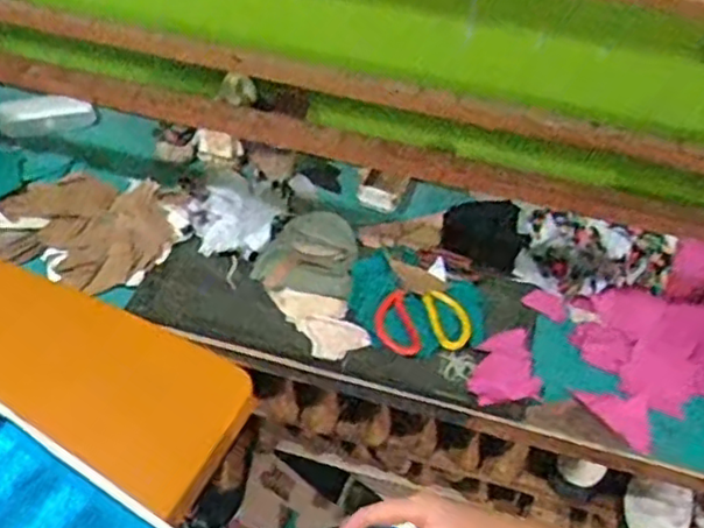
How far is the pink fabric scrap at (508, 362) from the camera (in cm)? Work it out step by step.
Opposite edges: (504, 331), (504, 403)
True size ≈ 9.2 cm
Size in pixels = 403 - 331 = 72 px
Focal length ≈ 750 px
Distance = focal length · true size / size in pixels = 750 · 9.2 / 72 = 95.8 cm
